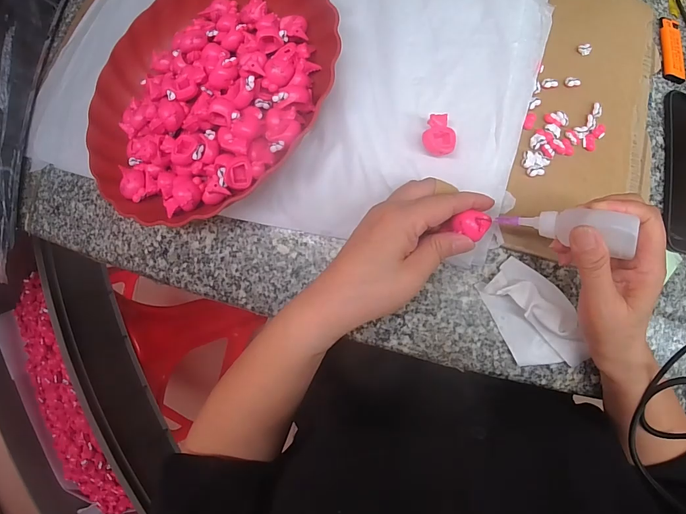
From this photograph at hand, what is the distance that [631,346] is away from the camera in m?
0.207

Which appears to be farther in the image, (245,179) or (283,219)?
(283,219)

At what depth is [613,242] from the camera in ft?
0.641

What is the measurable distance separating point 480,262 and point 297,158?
0.170 m

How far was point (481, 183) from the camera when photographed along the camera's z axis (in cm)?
29.4

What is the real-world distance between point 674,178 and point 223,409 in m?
0.429

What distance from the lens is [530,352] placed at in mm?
295

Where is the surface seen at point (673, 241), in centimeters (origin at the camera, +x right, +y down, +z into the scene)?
(28.6, -2.3, 26.9)

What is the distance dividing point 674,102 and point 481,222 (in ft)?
0.806

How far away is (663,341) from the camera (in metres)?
0.274

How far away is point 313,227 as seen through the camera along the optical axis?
1.087 ft

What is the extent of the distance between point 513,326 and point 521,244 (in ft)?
0.219

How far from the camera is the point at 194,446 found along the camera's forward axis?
293mm

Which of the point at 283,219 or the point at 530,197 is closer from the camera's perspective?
the point at 530,197

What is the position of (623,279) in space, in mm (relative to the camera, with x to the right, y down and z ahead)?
(168, 10, 202)

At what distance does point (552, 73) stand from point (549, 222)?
0.531 feet

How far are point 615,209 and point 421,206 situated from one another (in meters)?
0.119

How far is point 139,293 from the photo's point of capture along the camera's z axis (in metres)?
1.198

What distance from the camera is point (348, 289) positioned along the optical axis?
9.80 inches

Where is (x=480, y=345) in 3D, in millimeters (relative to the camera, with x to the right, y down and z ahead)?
(110, 72, 307)
